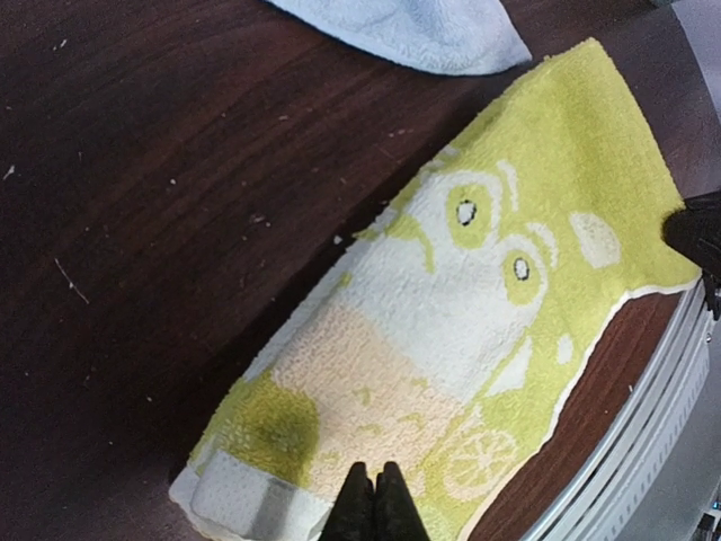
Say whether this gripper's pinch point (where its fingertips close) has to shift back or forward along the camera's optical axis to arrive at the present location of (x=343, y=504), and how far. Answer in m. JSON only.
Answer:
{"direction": "back", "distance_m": 0.022}

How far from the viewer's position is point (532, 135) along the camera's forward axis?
5.50 inches

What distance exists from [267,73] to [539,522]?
0.875 ft

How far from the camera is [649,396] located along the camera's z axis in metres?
0.228

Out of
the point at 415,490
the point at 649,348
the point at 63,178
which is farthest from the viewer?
the point at 649,348

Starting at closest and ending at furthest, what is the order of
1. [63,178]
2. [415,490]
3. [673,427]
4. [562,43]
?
[63,178] < [415,490] < [562,43] < [673,427]

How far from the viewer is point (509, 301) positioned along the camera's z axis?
0.465ft

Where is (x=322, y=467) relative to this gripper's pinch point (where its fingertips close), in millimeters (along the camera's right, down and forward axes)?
(-16, 6, 18)

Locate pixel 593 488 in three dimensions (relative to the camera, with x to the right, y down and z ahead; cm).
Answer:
(15.3, 14.2, 20.4)

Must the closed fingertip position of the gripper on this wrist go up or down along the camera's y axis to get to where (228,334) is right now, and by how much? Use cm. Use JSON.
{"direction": "up", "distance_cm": 3.6}

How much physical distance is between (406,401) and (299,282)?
0.054 m

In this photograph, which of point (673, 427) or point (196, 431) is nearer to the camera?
point (196, 431)

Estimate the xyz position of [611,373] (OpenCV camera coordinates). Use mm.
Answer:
(151, 58, 201)

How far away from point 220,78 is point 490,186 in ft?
0.342

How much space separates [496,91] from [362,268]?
111 millimetres

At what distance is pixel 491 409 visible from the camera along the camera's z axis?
0.459 feet

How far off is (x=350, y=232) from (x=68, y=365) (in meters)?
0.106

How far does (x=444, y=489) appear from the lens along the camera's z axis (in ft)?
0.437

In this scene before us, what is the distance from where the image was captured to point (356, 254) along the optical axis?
0.119 m

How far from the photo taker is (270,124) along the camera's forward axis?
11.6 cm

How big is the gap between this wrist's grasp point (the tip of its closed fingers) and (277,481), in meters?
0.032

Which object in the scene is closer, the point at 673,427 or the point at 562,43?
the point at 562,43

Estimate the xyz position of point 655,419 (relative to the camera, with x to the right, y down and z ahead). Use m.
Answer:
(0.232, 0.112, 0.235)

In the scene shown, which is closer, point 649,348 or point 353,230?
point 353,230

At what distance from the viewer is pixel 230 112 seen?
0.110m

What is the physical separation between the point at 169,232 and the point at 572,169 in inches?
6.33

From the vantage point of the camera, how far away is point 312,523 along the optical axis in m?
0.108
